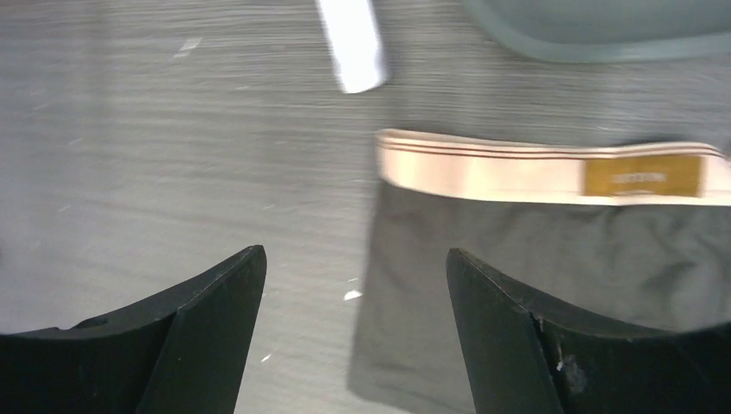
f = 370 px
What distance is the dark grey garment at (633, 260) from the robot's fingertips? 7.5 inches.
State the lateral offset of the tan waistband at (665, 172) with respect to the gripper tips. 6.6 inches to the right.
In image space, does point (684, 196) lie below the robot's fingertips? No.
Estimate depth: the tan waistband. 7.8 inches.
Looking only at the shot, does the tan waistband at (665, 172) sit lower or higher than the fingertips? Higher.
